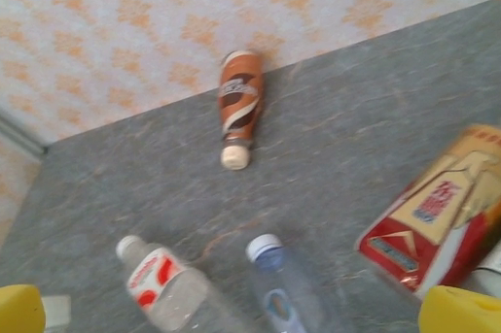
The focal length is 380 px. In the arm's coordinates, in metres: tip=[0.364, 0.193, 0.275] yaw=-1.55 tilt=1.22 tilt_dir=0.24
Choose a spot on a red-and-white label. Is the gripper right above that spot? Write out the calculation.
Red-and-white label: pixel (161, 266)
Where the gripper would land: below the image
Offset right in the image ~ -0.193 m
Offset up in the image ~ 0.132 m
Image right, in the arm's axes = (cos(yaw), sin(yaw)) = (cos(-1.55), sin(-1.55)) = (0.021, -1.000)
Image up, in the arm's axes = (-sin(yaw), cos(yaw)) = (1.000, 0.021)
Move = offset right * image right + offset up * image up = -0.193 * (0.021, -1.000) + 0.132 * (1.000, 0.021) = (0.128, 0.196) m
Goal = tip + move = (0.364, 0.193) + (0.128, 0.196) = (0.492, 0.389) m
Length of the move = sqrt(0.128**2 + 0.196**2) = 0.234 m
Lined up (within 0.02 m)? 0.234 >= 0.02, so no
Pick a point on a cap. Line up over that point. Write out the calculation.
Cap: pixel (264, 242)
Where the gripper would land: below the image
Offset right in the image ~ -0.090 m
Offset up in the image ~ 0.141 m
Image right, in the arm's axes = (cos(yaw), sin(yaw)) = (cos(-1.55), sin(-1.55)) = (0.021, -1.000)
Image up, in the arm's axes = (-sin(yaw), cos(yaw)) = (1.000, 0.021)
Move = offset right * image right + offset up * image up = -0.090 * (0.021, -1.000) + 0.141 * (1.000, 0.021) = (0.139, 0.093) m
Goal = tip + move = (0.364, 0.193) + (0.139, 0.093) = (0.503, 0.286) m
Length of the move = sqrt(0.139**2 + 0.093**2) = 0.167 m
Lined up before moving (within 0.02 m)? 0.167 >= 0.02, so no
